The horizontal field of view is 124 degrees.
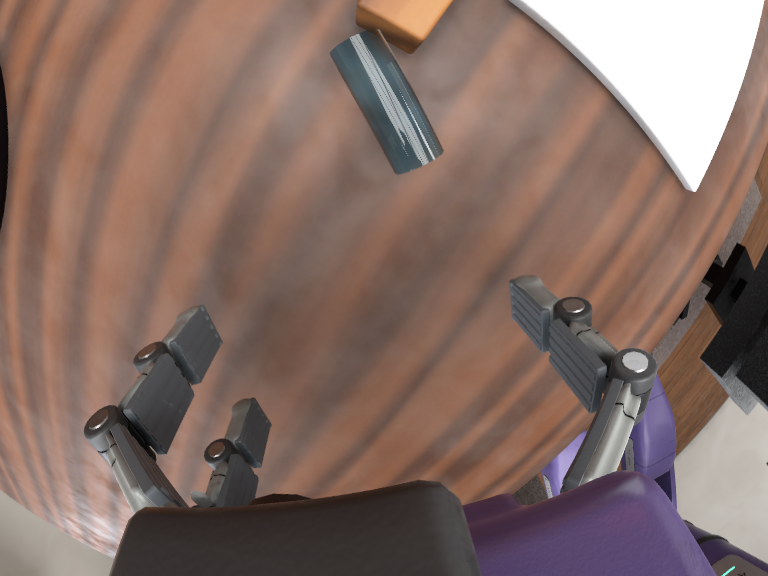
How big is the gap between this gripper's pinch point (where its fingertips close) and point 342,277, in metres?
0.034

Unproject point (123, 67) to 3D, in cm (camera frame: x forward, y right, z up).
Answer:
(11.1, -12.2, 10.3)

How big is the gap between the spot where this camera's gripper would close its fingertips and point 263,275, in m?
0.060

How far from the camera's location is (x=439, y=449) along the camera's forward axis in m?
0.230

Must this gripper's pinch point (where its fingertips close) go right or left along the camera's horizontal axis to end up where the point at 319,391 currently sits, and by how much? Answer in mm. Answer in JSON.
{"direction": "left", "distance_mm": 31}

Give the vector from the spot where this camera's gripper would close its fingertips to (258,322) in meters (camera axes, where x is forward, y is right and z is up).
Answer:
(0.021, -0.059, 0.004)

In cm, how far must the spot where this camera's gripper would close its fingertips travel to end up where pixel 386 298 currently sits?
2.9

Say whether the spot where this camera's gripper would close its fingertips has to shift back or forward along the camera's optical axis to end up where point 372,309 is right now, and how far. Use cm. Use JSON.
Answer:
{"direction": "forward", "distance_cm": 2.4}

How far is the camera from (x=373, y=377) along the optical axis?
19.5 cm

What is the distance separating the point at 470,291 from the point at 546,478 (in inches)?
22.73

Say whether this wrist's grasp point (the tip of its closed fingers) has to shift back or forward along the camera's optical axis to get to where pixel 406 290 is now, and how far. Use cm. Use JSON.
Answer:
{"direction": "forward", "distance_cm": 2.1}

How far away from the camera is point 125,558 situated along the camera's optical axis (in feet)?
0.059

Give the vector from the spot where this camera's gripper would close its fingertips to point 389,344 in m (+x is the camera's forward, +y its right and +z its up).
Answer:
(0.034, 0.009, -0.008)

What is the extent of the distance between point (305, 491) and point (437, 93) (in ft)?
0.909

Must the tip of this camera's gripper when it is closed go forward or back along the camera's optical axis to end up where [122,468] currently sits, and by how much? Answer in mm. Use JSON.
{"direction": "back", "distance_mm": 94}

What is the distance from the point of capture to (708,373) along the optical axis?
1.428 metres

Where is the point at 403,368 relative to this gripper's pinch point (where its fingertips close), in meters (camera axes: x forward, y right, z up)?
(0.042, 0.017, -0.023)

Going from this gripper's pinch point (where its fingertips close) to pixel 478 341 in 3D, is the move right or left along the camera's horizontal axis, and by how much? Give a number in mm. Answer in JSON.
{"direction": "right", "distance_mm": 58}

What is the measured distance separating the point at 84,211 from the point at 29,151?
0.190ft

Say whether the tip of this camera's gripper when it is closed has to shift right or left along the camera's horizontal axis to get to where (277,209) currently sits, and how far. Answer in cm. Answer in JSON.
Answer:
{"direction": "left", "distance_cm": 4.2}
